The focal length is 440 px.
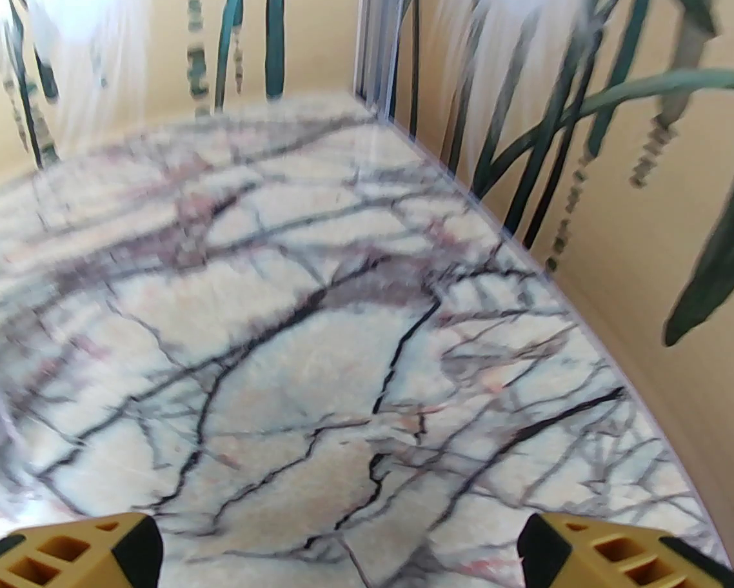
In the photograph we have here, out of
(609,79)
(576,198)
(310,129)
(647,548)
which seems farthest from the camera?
(310,129)

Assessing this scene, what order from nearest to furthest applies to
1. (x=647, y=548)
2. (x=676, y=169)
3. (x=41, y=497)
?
(x=647, y=548), (x=41, y=497), (x=676, y=169)

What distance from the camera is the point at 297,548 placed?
6.42 inches

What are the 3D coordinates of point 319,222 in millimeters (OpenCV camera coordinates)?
(-33, -51, 304)

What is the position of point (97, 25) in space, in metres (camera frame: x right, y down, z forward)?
(-0.268, -0.275, 0.302)

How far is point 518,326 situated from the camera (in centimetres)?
25.7

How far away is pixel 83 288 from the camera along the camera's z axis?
9.65 inches

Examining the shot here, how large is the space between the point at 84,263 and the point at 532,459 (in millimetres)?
313

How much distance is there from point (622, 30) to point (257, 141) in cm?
32.7

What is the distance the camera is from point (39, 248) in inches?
10.46

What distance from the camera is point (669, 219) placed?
22.7 centimetres

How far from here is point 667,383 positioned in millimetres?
246

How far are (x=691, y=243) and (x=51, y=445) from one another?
15.59 inches

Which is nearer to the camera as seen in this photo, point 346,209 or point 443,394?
point 443,394

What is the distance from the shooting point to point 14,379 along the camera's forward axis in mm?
192

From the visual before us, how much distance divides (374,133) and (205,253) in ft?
0.70

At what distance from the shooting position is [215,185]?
12.85 inches

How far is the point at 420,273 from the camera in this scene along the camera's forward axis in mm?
279

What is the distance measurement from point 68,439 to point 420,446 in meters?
0.18

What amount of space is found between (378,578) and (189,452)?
0.11 meters

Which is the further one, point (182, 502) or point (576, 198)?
point (576, 198)

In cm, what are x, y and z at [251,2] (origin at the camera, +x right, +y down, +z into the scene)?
(-11.9, -31.3, 36.9)
